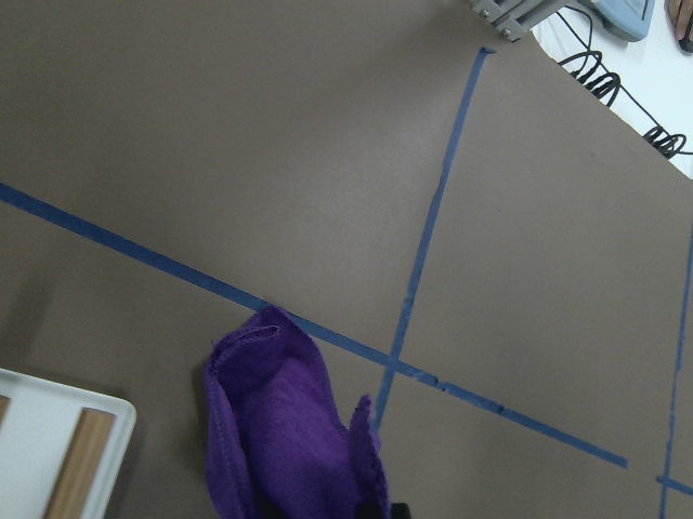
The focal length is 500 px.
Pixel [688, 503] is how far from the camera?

About 58.7 cm.

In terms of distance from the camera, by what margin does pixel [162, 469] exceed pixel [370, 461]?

About 11.4 cm.

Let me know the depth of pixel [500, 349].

About 48.1 cm.

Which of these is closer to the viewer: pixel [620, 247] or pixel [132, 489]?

Pixel [132, 489].

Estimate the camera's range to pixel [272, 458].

About 30.6 cm.

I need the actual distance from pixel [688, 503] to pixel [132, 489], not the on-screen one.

About 61.7 cm.

